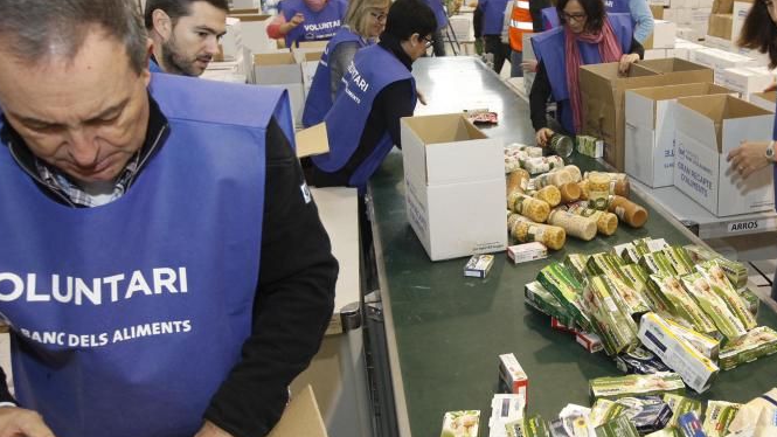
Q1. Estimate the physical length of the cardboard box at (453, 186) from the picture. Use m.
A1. ~0.40 m.

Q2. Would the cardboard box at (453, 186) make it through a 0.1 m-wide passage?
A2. No.

